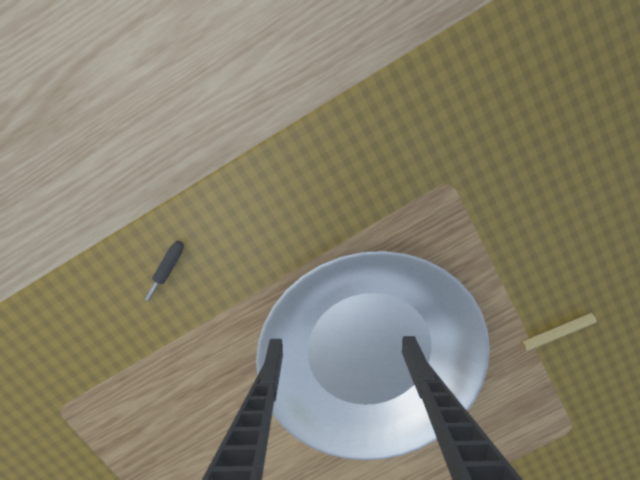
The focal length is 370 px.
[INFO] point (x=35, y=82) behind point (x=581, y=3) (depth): 23.6in
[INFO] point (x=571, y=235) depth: 11.0in
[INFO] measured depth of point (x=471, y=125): 10.1in
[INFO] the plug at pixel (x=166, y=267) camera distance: 10.4in
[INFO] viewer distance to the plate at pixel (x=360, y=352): 11.5in
